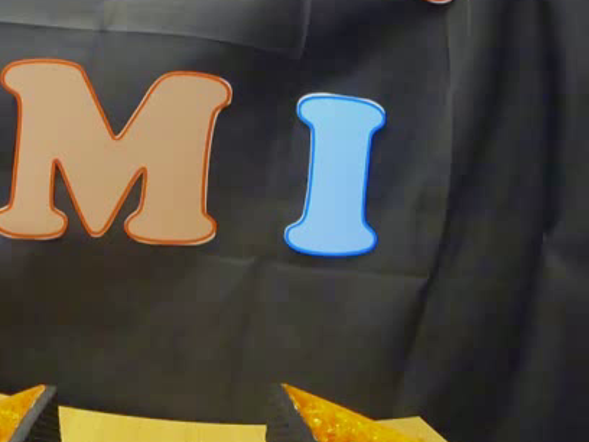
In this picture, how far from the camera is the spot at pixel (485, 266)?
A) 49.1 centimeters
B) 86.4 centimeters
B) 86.4 centimeters

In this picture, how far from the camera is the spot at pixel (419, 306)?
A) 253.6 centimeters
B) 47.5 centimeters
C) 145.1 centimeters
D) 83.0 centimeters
D) 83.0 centimeters

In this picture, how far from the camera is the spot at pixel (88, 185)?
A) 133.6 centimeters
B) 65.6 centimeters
B) 65.6 centimeters

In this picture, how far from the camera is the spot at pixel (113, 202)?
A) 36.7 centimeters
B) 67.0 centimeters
B) 67.0 centimeters

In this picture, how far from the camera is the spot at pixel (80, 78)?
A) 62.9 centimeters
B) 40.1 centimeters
A) 62.9 centimeters

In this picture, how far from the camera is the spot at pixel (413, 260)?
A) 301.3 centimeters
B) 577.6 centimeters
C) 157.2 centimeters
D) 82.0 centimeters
D) 82.0 centimeters

